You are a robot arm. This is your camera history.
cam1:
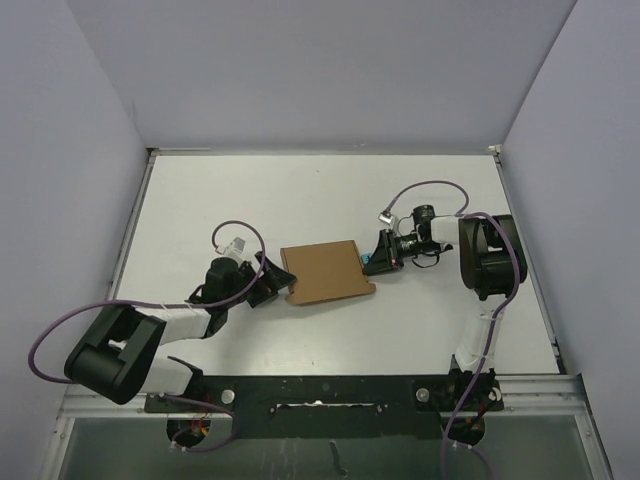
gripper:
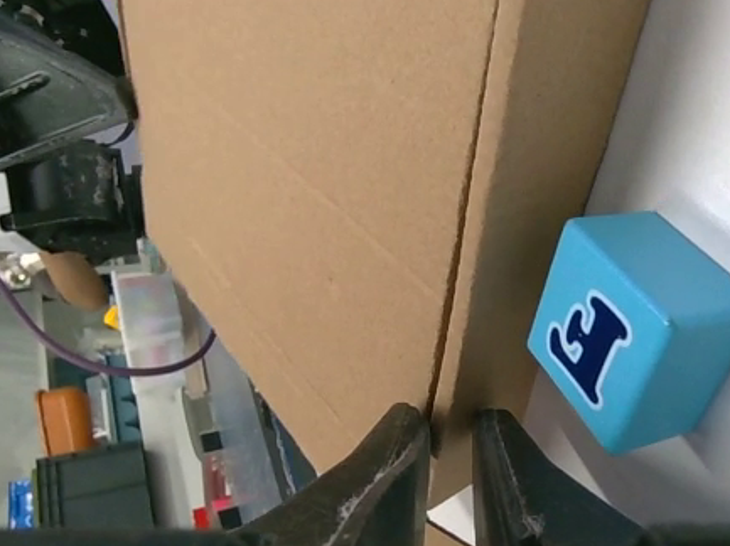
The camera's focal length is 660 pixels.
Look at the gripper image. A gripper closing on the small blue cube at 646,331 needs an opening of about 3.5 centimetres.
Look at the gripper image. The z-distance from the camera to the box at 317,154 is 15.3 centimetres.
